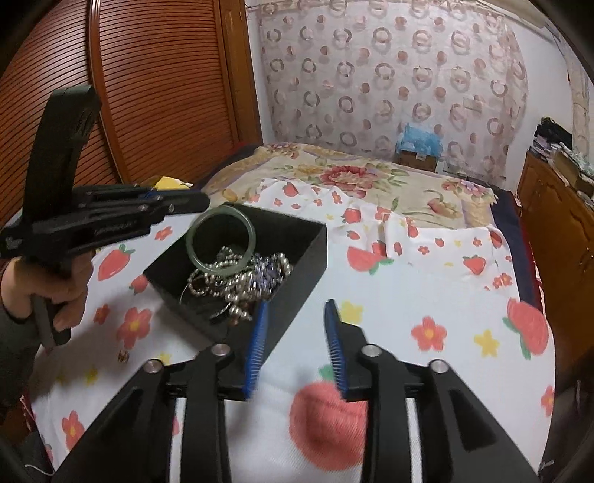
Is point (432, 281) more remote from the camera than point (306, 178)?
nope

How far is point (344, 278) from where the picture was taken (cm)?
roughly 22.8cm

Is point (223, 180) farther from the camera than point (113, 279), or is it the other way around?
point (223, 180)

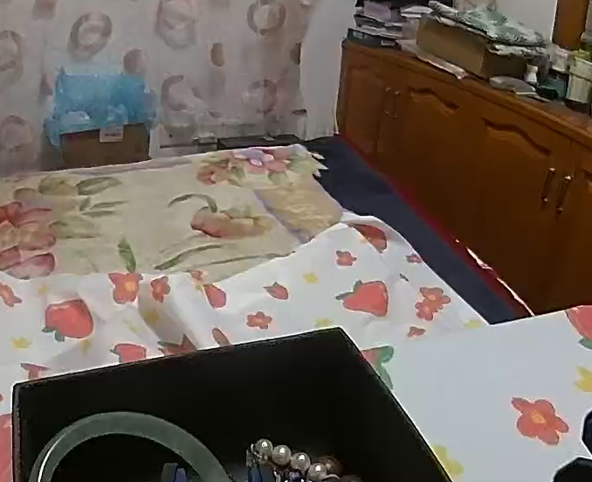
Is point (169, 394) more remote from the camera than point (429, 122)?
nope

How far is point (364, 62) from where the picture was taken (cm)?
roughly 208.4cm

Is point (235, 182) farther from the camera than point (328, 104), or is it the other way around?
point (328, 104)

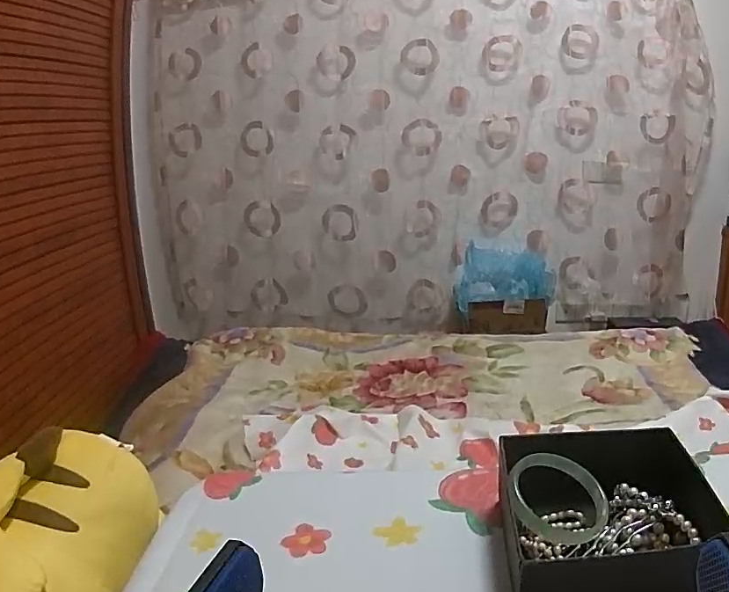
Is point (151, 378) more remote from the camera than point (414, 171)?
nope

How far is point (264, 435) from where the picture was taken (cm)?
roughly 98.5cm

